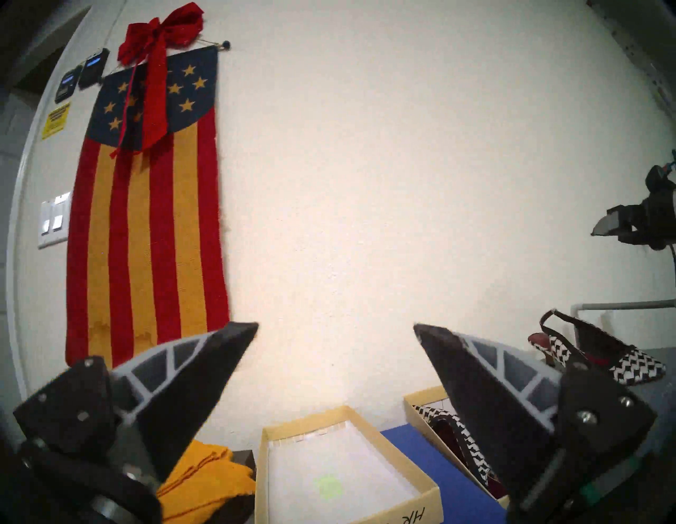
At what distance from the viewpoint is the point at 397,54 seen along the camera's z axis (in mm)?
569

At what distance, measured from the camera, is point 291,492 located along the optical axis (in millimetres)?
253

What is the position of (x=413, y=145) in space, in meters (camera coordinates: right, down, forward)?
(0.166, -0.246, 0.534)

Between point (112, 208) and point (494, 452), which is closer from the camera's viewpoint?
point (494, 452)

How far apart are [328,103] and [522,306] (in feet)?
1.97

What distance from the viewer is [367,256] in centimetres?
48.9

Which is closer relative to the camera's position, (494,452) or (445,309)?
(494,452)

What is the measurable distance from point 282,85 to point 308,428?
686mm

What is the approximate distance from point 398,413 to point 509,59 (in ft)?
3.17

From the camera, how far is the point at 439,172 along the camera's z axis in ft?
1.73

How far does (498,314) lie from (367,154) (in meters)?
0.42

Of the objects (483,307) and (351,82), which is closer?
(483,307)

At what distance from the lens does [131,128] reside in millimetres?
491

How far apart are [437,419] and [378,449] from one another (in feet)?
0.37

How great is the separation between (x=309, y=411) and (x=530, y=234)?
58.5 centimetres

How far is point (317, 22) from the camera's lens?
22.28 inches

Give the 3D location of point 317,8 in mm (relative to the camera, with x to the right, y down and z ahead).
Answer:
(-49, -674, 574)

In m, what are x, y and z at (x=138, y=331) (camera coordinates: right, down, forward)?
(-0.364, 0.131, 0.428)

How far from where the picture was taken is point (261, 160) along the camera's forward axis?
0.50 metres

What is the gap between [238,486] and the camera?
9.52 inches

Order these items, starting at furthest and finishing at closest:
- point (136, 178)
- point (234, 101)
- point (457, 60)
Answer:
point (457, 60)
point (234, 101)
point (136, 178)

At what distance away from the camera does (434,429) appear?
0.35 m

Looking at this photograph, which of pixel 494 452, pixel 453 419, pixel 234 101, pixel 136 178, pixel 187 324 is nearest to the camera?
pixel 494 452
